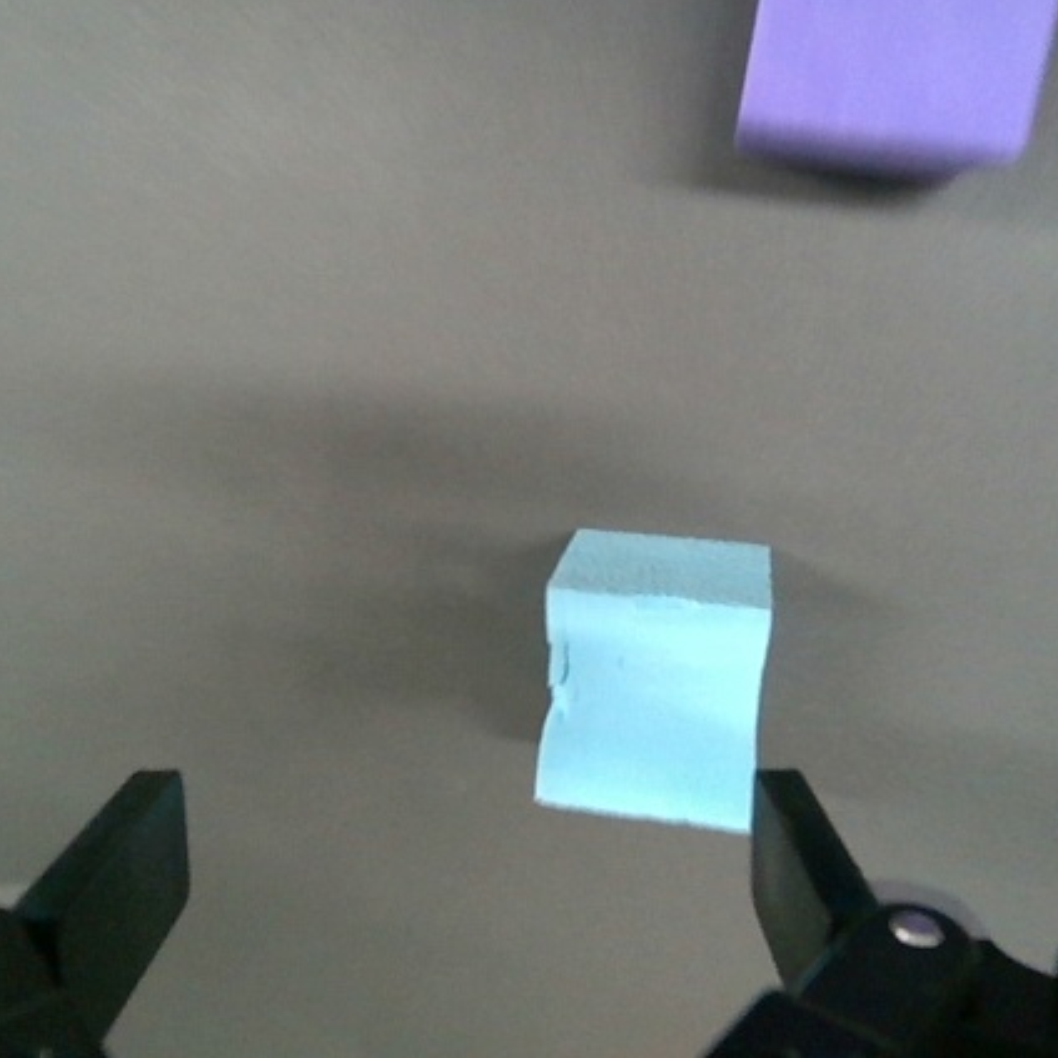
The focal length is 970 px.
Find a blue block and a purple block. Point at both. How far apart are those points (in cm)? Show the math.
Blue block: at (660, 687), depth ≈ 24.5 cm
Purple block: at (914, 13), depth ≈ 20.8 cm
Difference across the image ≈ 16.2 cm
Depth difference = 24.5 − 20.8 = 3.7 cm
Total distance = √(difference across the image² + depth difference²) = √(16.2² + 3.7²) = 16.6 cm
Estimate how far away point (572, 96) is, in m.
0.282
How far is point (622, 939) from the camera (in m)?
0.334
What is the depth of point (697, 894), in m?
0.325
